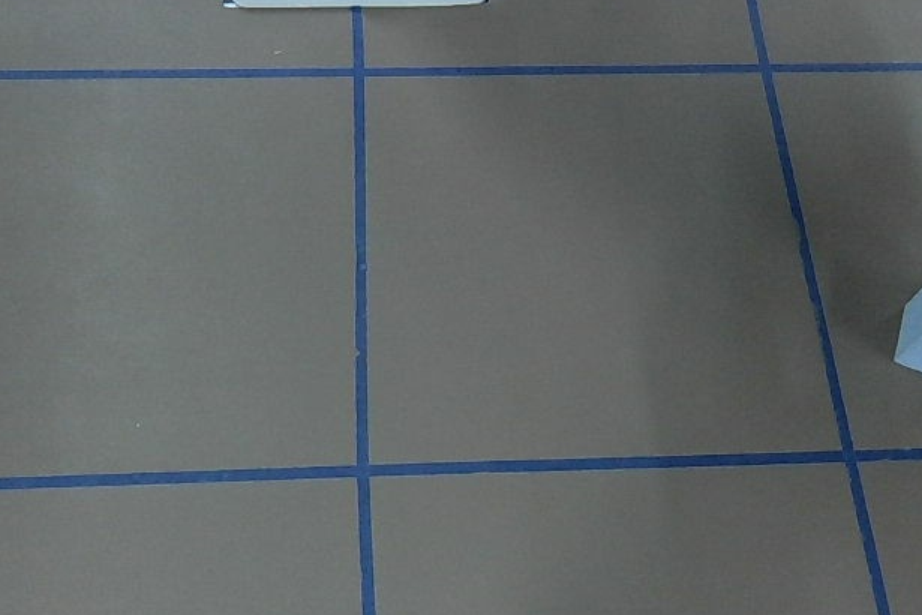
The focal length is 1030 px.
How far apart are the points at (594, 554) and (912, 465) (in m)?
0.281
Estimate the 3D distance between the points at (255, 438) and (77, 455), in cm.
14.2
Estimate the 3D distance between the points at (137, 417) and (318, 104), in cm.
34.3
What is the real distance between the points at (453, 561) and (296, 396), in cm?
18.8
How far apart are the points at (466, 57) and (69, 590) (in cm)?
60.3
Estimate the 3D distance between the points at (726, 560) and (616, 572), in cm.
8.8
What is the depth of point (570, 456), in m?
0.848
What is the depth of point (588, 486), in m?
0.838
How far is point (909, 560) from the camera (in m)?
0.825
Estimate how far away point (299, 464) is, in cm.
83.7
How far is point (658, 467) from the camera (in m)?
0.848
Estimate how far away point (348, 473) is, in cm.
83.4
